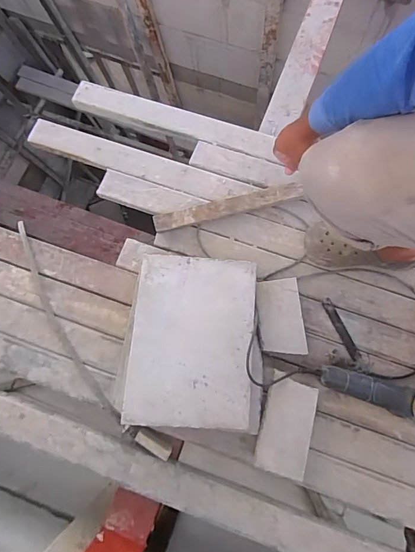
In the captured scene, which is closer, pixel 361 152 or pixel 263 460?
pixel 361 152

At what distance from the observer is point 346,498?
93.1cm

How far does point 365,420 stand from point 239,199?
1.977 ft

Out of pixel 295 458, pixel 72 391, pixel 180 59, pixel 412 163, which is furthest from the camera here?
pixel 180 59

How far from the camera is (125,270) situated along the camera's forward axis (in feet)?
3.312

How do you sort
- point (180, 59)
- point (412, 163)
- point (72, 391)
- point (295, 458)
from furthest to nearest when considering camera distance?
point (180, 59) → point (72, 391) → point (295, 458) → point (412, 163)

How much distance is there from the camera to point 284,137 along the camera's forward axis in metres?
0.699

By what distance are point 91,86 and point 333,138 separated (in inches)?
34.85

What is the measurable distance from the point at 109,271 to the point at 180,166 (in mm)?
335

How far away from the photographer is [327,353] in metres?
0.947

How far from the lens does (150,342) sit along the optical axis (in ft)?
2.890

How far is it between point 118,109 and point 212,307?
651 millimetres

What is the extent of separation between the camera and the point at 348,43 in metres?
1.690

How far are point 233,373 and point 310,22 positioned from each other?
1098 mm

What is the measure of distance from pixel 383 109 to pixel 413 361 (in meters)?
0.671

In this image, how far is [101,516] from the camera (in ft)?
3.834

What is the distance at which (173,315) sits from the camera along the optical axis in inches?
35.05

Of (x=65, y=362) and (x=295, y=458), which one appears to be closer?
(x=295, y=458)

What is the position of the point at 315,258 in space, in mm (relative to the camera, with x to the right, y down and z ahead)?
(276, -58, 956)

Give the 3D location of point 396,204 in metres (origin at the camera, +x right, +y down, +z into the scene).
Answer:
(0.254, -0.101, 0.485)

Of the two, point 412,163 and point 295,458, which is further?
point 295,458

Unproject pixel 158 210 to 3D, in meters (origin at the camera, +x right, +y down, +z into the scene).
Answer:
(-0.126, -0.193, 1.029)

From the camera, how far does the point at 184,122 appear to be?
1.050 m
